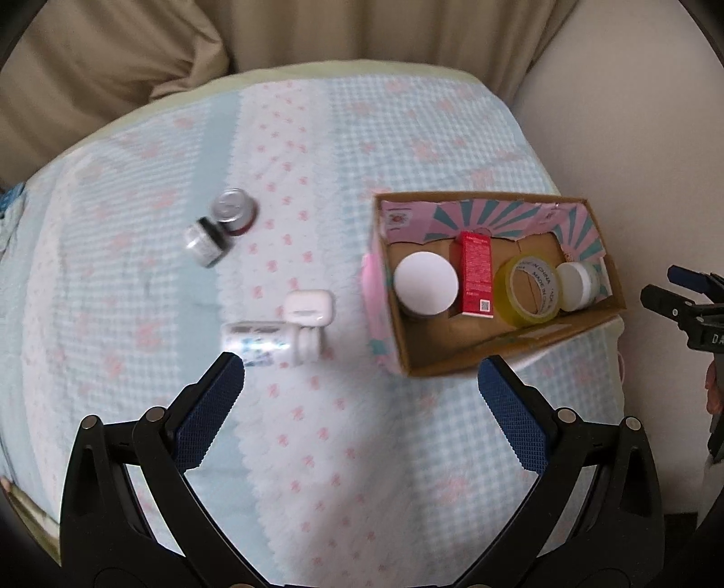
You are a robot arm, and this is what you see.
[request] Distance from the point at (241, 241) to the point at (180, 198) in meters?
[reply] ~0.15 meters.
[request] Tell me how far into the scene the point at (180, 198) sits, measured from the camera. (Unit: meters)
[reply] ~0.36 meters.
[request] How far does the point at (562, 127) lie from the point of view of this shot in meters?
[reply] ~0.51 meters.
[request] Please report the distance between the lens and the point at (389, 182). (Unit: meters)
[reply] ~0.38 meters.
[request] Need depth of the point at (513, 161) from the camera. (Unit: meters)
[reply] ~0.41 meters.
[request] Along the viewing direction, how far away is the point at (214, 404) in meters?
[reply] ~0.08 meters.
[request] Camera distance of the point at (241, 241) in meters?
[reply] ~0.34 meters.
